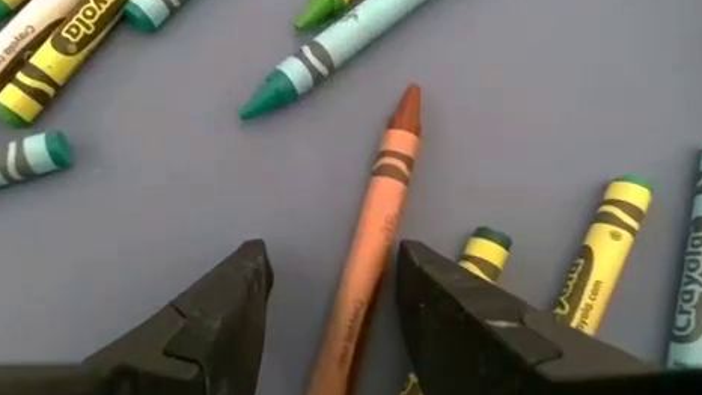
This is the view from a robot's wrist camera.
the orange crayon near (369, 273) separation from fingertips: 0.009 m
